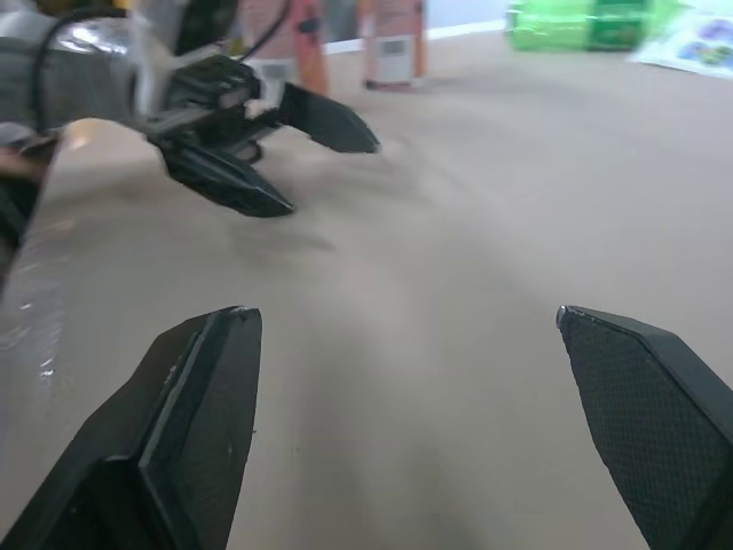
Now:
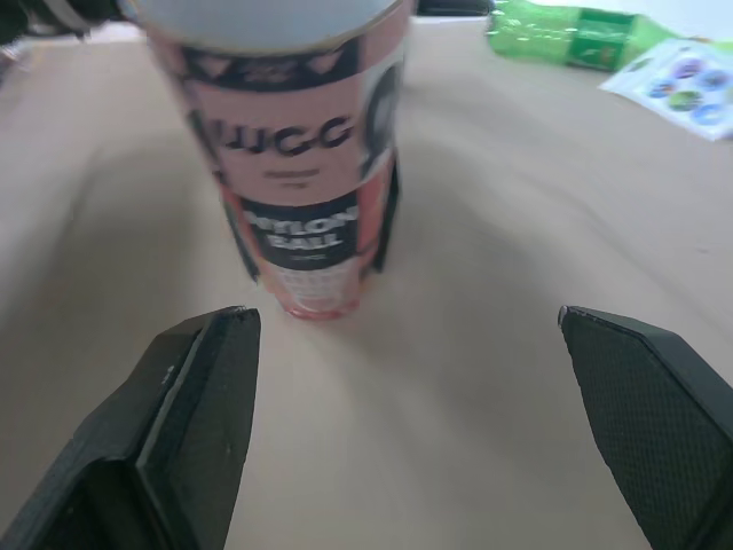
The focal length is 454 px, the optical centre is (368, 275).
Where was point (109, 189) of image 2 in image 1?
hidden
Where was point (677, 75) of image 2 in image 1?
[704, 36]
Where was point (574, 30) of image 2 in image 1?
[592, 17]
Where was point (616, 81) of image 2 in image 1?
[642, 52]
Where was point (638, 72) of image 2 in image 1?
[662, 41]
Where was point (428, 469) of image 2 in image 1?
hidden
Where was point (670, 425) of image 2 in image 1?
on the gripper
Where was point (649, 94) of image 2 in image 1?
[679, 56]
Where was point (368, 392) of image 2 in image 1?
[528, 289]
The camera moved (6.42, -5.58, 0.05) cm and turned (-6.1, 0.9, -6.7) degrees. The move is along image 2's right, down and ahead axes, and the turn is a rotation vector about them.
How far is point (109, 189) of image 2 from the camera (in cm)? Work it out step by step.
Match in image 1: hidden, so can't triangulate
Depth by eye ≈ 30.9 cm
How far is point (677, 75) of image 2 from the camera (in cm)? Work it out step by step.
Match in image 1: (704, 36)
Lens distortion: small
Corrected for the turn = (704, 36) rotated by (6.1, -0.9, 6.7) degrees = (742, 18)
Parallax in x = 742 - 677 = 65 px
Pixels from centre = 742 - 368 = 374 px
Depth = (focal length · move right - pixels from centre · move ahead) / parallax = (454 · 6.42 - 374 · 0.05) / 65 = (2914.68 - 18.7) / 65 = 2895.98 / 65 = 44.6 cm
